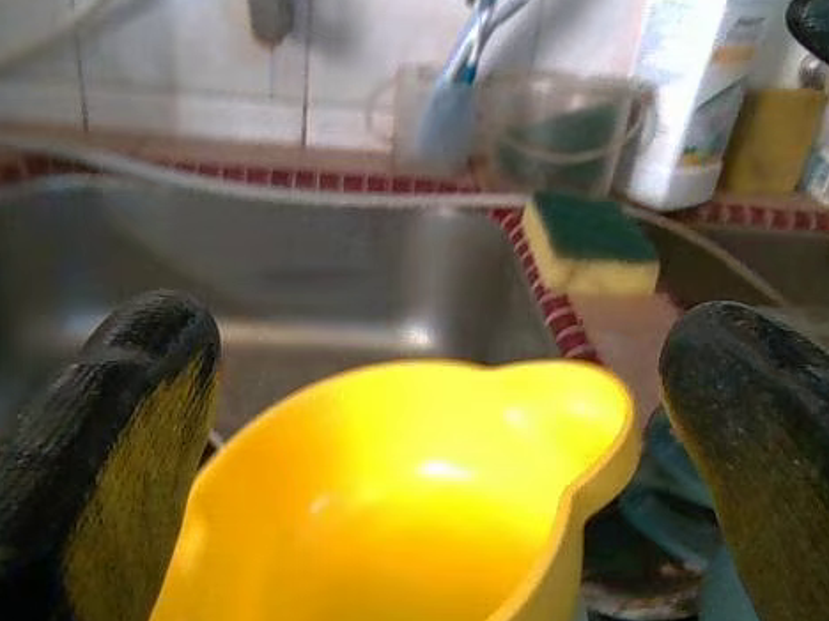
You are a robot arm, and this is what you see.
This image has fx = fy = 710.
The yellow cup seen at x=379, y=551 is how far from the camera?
8.4 in.
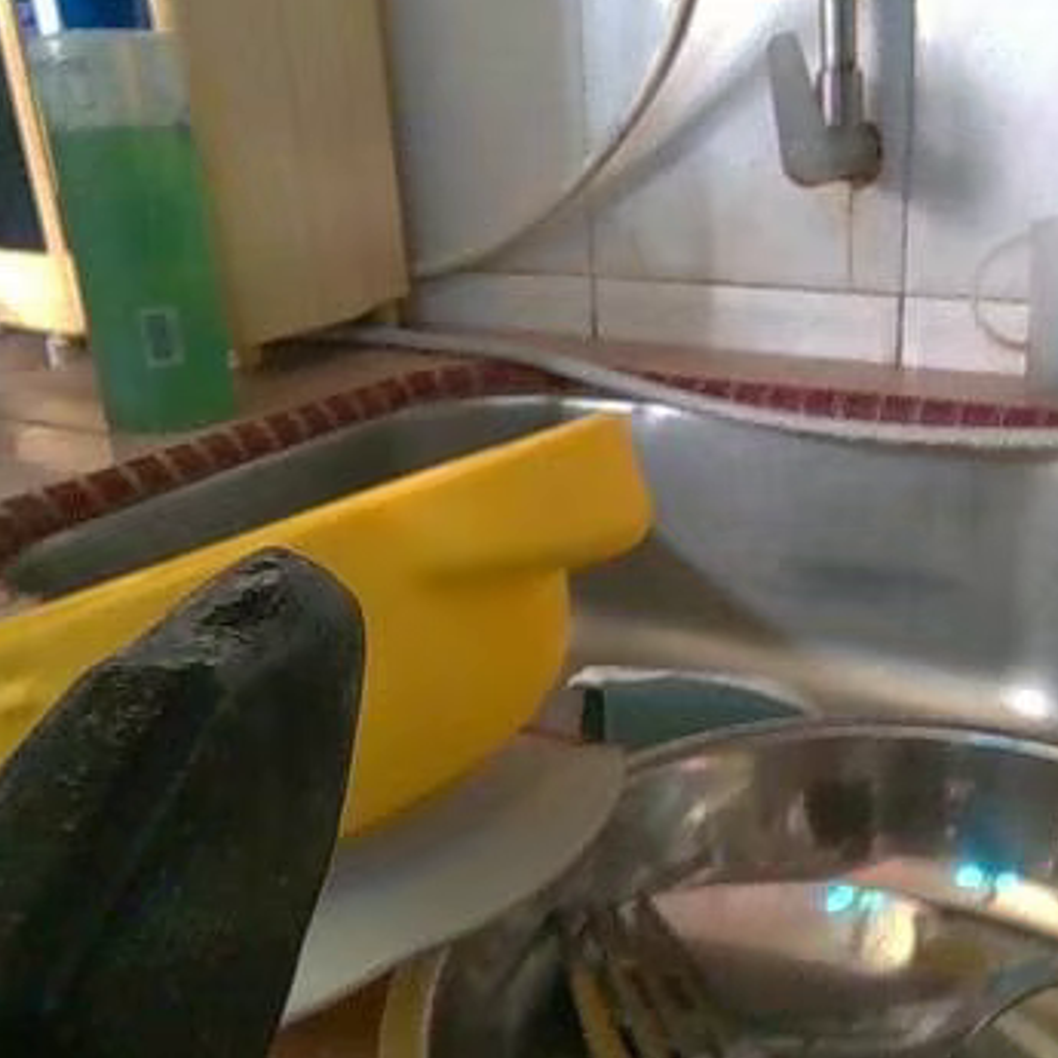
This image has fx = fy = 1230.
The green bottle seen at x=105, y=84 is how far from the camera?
19.9 in.
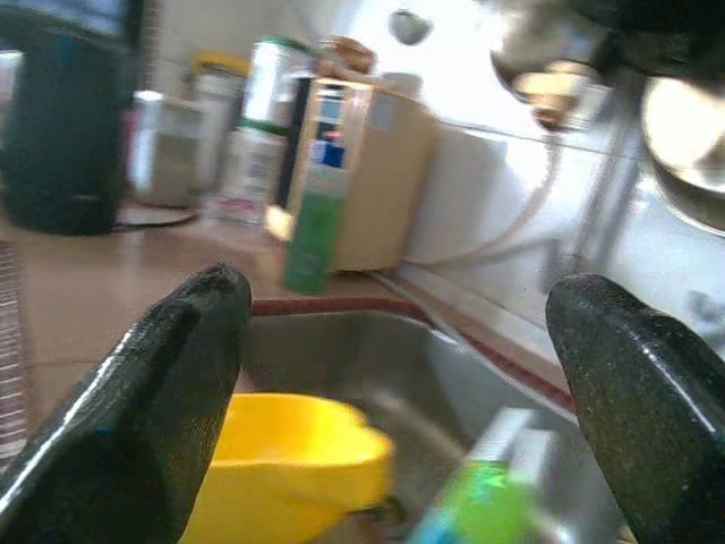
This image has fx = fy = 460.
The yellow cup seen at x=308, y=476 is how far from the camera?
6.8 in.
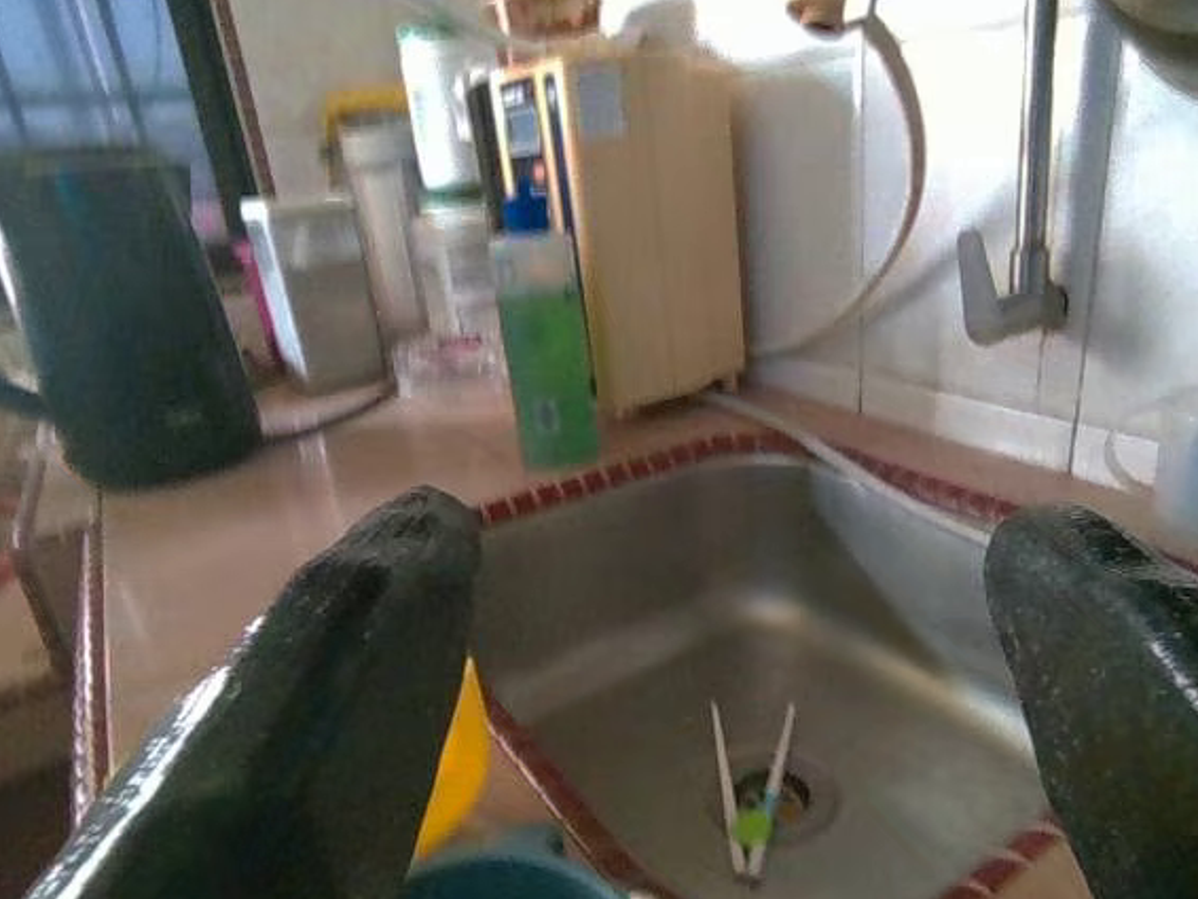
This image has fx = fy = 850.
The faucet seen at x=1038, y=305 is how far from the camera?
20.0 in.
